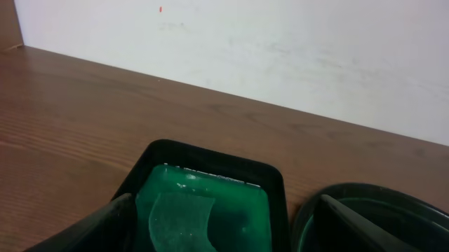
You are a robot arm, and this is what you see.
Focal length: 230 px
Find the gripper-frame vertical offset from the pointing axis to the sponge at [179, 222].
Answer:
0.119 meters down.
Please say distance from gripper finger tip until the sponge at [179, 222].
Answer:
Around 0.159 meters.
